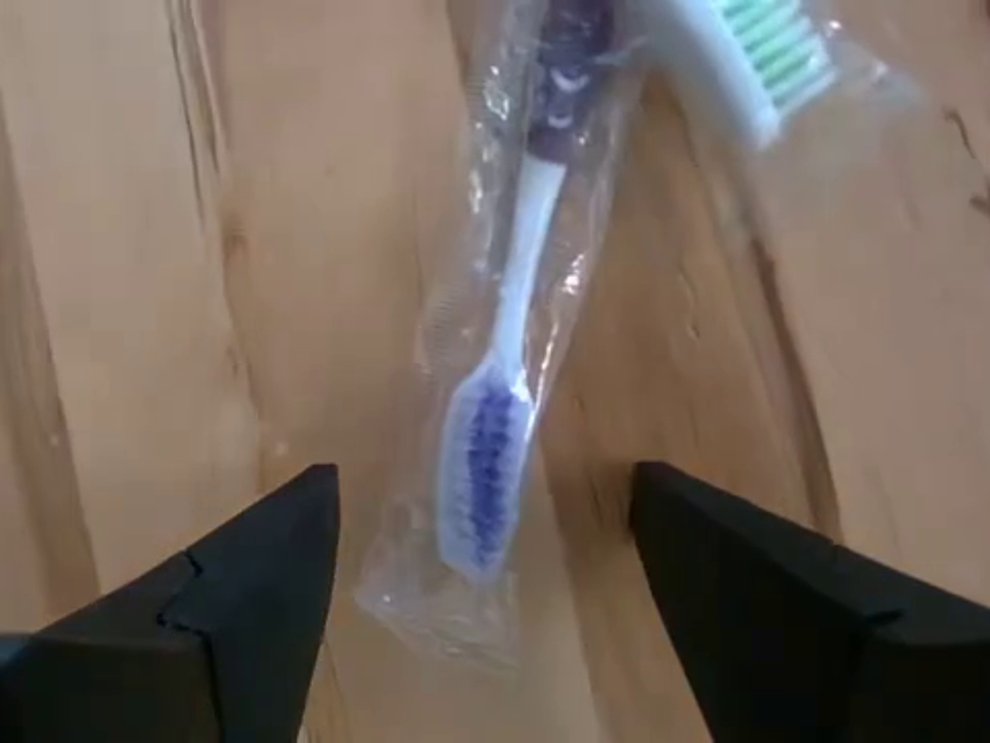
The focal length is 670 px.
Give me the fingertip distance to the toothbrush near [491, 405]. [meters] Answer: 0.014 meters away.
